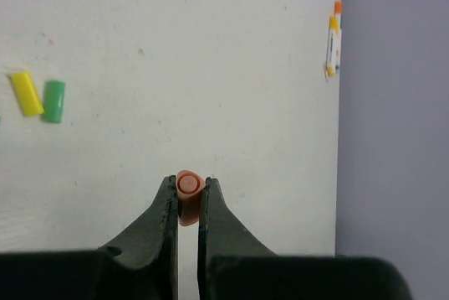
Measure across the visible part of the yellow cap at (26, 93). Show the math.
True size ≈ 3.0 cm
Edges: (18, 73), (35, 115)
Size in pixels = √((35 − 18)² + (115 − 73)²) = 45 px
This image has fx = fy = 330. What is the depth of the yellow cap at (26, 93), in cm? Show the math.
Depth = focal length × true size ÷ size in pixels = 330 × 3.0 ÷ 45 = 22.0 cm
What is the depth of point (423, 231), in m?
0.689
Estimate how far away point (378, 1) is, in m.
0.757
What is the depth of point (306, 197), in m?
0.620
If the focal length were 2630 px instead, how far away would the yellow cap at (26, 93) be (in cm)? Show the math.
Depth = focal length × true size ÷ size in pixels = 2630 × 3.0 ÷ 45 = 175.3 cm
